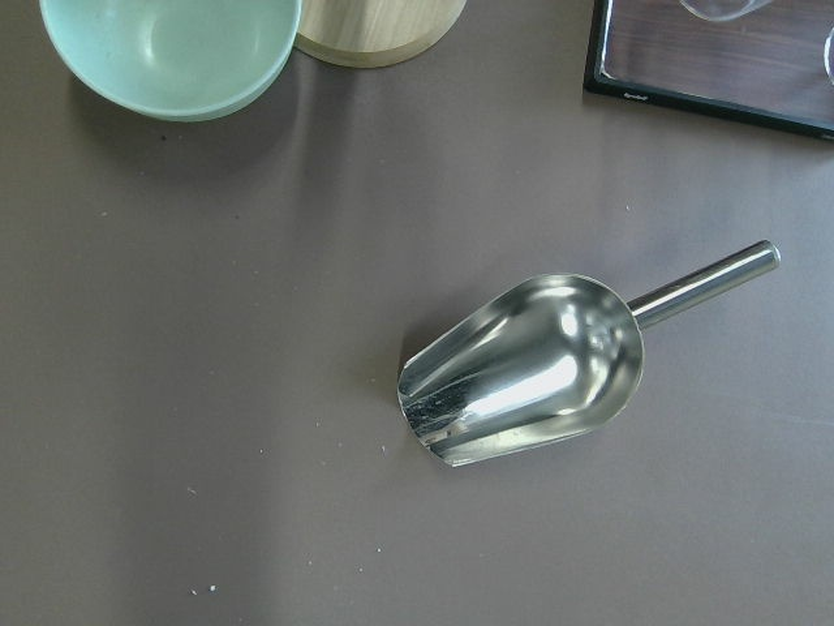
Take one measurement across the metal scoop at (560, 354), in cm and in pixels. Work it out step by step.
Physical size ≈ 23.5 cm
Edge pixels: (416, 435), (758, 243)
Size in the image = sqrt((758 - 416)^2 + (435 - 243)^2) = 392 px
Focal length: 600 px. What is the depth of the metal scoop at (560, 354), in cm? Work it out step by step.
Distance from the camera = focal length * physical size / size in the image = 600 * 23.5 / 392 = 36.0 cm
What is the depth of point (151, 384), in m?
0.36
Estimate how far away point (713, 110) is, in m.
0.40
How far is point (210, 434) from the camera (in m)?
0.37
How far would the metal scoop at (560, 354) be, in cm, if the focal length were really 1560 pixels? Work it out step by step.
Distance from the camera = focal length * physical size / size in the image = 1560 * 23.5 / 392 = 93.5 cm
